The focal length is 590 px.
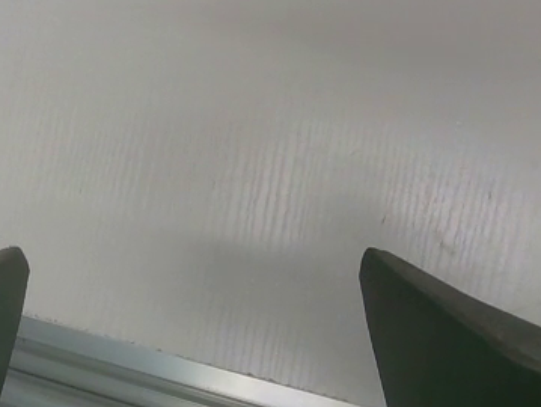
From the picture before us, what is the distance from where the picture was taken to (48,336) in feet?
0.98

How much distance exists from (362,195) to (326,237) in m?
0.03

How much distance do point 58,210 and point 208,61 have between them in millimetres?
110

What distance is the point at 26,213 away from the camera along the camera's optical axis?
0.988 ft

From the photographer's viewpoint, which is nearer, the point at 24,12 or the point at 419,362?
the point at 419,362

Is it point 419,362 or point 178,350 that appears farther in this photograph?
point 178,350

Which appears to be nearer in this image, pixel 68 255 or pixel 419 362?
pixel 419 362

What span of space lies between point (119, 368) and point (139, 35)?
17.2 cm

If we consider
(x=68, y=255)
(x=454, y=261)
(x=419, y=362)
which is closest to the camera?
(x=419, y=362)

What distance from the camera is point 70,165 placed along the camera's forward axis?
0.30 metres

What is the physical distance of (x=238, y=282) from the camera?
28.8 centimetres

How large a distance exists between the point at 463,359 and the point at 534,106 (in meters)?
0.21

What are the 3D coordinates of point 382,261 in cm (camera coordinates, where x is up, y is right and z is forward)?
(-1.3, 2.5, 13.9)

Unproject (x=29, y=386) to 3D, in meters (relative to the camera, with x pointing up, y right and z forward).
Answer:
(-0.099, -0.129, 0.302)

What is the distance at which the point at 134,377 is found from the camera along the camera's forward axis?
29.5 centimetres

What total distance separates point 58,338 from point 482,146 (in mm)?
229

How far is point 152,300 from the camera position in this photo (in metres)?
0.29

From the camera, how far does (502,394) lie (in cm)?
8.7

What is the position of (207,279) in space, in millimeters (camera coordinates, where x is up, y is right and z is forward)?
(-38, -32, 290)

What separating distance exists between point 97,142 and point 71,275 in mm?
71

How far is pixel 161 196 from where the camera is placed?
0.961ft

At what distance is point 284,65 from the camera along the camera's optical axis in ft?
0.94

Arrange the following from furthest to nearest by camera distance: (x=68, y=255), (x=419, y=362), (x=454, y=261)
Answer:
1. (x=68, y=255)
2. (x=454, y=261)
3. (x=419, y=362)
